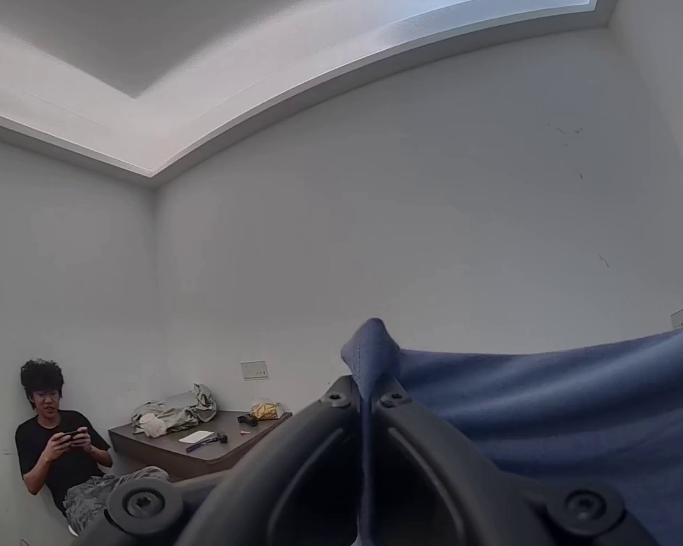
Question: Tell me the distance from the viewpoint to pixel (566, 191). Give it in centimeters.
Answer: Approximately 107.9 centimeters.

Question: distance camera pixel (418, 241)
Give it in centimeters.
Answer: Approximately 133.3 centimeters.

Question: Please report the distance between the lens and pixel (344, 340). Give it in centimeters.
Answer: Close to 145.1 centimeters.

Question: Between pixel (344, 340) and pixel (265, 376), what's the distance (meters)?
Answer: My estimate is 0.524 meters.

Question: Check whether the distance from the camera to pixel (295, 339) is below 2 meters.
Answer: Yep

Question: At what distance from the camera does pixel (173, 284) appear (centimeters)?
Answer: It's about 192.8 centimeters away.

